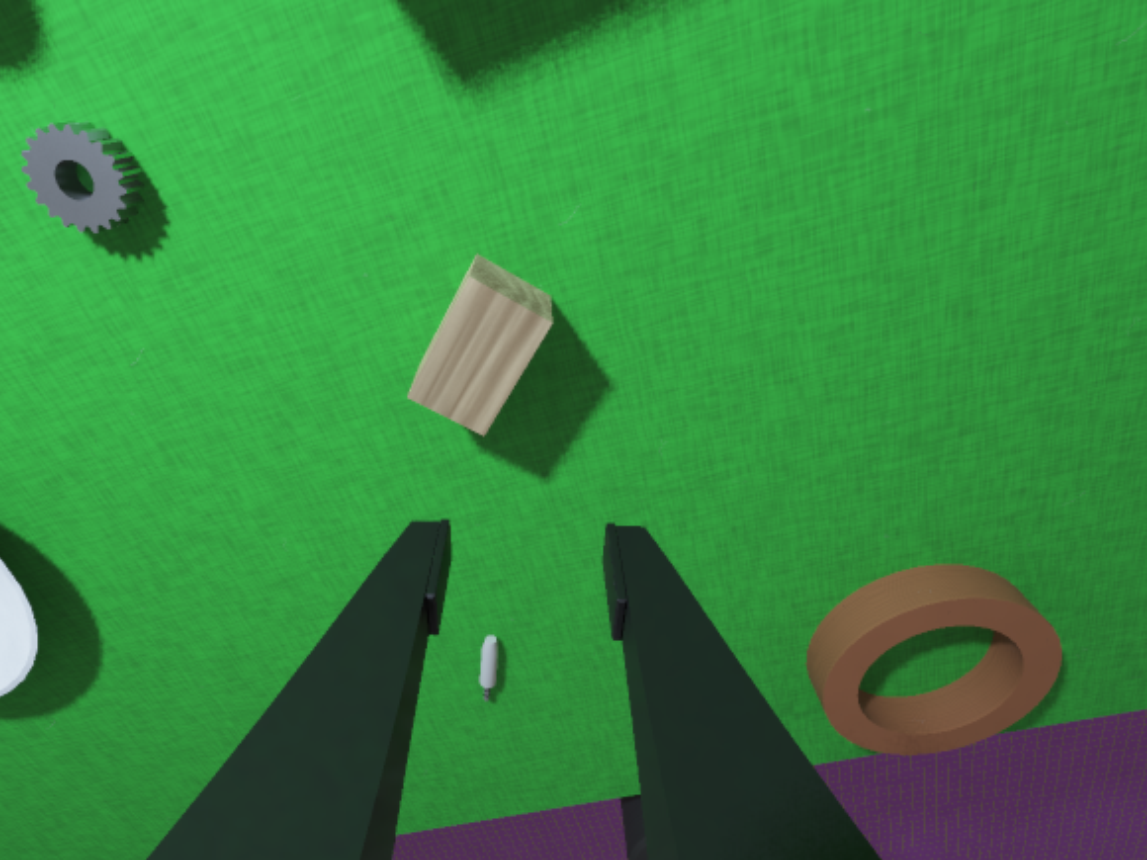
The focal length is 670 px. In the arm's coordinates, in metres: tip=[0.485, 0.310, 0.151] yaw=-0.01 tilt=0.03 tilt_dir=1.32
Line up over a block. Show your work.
Block: at (481, 346)
Where the gripper would land: (530, 259)
Error right in the picture: about -0.017 m
Error up in the picture: about -0.022 m
Picture right, in the arm's axes = (cos(yaw), sin(yaw)) = (cos(-0.01), sin(-0.01)) = (1.000, -0.010)
Picture up, in the arm's axes = (-sin(yaw), cos(yaw)) = (0.010, 1.000)
Move = error right * picture right + error up * picture up = -0.017 * (1.000, -0.010) + (-0.022) * (0.010, 1.000) = (-0.017, -0.022) m
Goal = tip + move = (0.485, 0.310) + (-0.017, -0.022) = (0.468, 0.288) m
Distance to move = sqrt((-0.017)^2 + (-0.022)^2) = 0.028 m
Lined up before moving (within 0.02 m)? 0.028 >= 0.02, so no
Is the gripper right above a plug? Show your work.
Plug: at (489, 665)
Where the gripper would land: (530, 259)
Error right in the picture: about -0.018 m
Error up in the picture: about -0.204 m
Picture right, in the arm's axes = (cos(yaw), sin(yaw)) = (cos(-0.01), sin(-0.01)) = (1.000, -0.010)
Picture up, in the arm's axes = (-sin(yaw), cos(yaw)) = (0.010, 1.000)
Move = error right * picture right + error up * picture up = -0.018 * (1.000, -0.010) + (-0.204) * (0.010, 1.000) = (-0.020, -0.204) m
Goal = tip + move = (0.485, 0.310) + (-0.020, -0.204) = (0.465, 0.106) m
Distance to move = sqrt((-0.020)^2 + (-0.204)^2) = 0.205 m
Lined up (within 0.02 m)? 0.205 >= 0.02, so no
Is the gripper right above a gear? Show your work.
Gear: at (66, 184)
Where the gripper would land: (530, 259)
Error right in the picture: about -0.161 m
Error up in the picture: about 0.025 m
Picture right, in the arm's axes = (cos(yaw), sin(yaw)) = (cos(-0.01), sin(-0.01)) = (1.000, -0.010)
Picture up, in the arm's axes = (-sin(yaw), cos(yaw)) = (0.010, 1.000)
Move = error right * picture right + error up * picture up = -0.161 * (1.000, -0.010) + 0.025 * (0.010, 1.000) = (-0.161, 0.027) m
Goal = tip + move = (0.485, 0.310) + (-0.161, 0.027) = (0.324, 0.337) m
Distance to move = sqrt((-0.161)^2 + 0.027^2) = 0.163 m
Lined up (within 0.02 m)? 0.163 >= 0.02, so no
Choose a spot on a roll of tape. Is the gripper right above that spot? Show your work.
Roll of tape: at (956, 702)
Where the gripper would land: (530, 259)
Error right in the picture: about 0.227 m
Error up in the picture: about -0.222 m
Picture right, in the arm's axes = (cos(yaw), sin(yaw)) = (cos(-0.01), sin(-0.01)) = (1.000, -0.010)
Picture up, in the arm's axes = (-sin(yaw), cos(yaw)) = (0.010, 1.000)
Move = error right * picture right + error up * picture up = 0.227 * (1.000, -0.010) + (-0.222) * (0.010, 1.000) = (0.225, -0.224) m
Goal = tip + move = (0.485, 0.310) + (0.225, -0.224) = (0.710, 0.086) m
Distance to move = sqrt(0.225^2 + (-0.224)^2) = 0.317 m
Lined up (within 0.02 m)? 0.317 >= 0.02, so no
